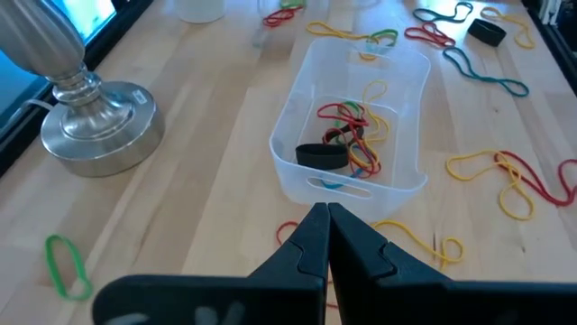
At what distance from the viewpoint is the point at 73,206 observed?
313 mm

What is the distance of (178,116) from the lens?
0.389 metres

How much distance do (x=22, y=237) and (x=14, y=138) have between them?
0.135 metres

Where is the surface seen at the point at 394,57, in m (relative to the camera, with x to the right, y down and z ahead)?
(0.127, -0.133, 0.357)

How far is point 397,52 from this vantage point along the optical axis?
35.3cm

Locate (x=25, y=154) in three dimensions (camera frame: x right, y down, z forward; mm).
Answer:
(-322, -13, 350)

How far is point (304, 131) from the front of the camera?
0.378 m

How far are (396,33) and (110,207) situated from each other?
1.678ft

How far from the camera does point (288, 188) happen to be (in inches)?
12.03

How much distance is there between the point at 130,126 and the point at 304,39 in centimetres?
31.7

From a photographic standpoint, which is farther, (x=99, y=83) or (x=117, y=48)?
(x=117, y=48)

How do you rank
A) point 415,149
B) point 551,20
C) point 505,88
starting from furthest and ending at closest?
point 551,20 > point 505,88 > point 415,149

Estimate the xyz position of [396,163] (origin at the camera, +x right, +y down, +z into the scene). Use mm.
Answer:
(126, -3, 351)

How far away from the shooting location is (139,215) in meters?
0.308

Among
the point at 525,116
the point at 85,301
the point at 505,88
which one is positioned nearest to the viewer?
the point at 85,301

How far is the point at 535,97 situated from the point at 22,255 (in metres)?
0.663

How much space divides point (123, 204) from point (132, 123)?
0.094 m

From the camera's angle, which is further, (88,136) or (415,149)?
(415,149)

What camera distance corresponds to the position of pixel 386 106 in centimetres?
40.8

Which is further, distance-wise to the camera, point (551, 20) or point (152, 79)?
point (551, 20)

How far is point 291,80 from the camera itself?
43.6cm

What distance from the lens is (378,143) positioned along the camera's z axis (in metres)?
0.368

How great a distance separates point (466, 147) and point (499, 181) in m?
0.054
